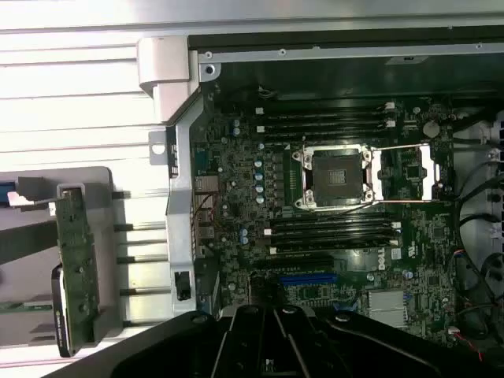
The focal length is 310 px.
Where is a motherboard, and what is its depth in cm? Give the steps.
Position in the image: (324, 197)
Endpoints: (322, 308), (324, 100)
Size in the image = √((324 - 322)² + (308 - 100)²) = 208 px
Physical size ≈ 24.4 cm
Depth = focal length · physical size / size in the image = 310 · 24.4 / 208 = 36.4 cm
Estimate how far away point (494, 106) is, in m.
0.371
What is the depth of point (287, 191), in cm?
36.0
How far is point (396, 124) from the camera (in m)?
0.360
